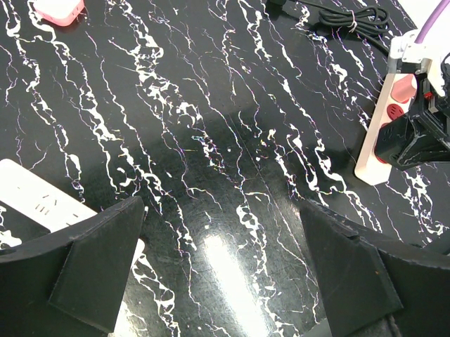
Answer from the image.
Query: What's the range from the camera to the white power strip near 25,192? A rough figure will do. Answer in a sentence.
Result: From the lens, the white power strip near 25,192 is about 13 inches away.
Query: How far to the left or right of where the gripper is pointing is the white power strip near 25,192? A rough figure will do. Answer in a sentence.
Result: Compared with the fingertips, the white power strip near 25,192 sits off to the side by 9 inches left.
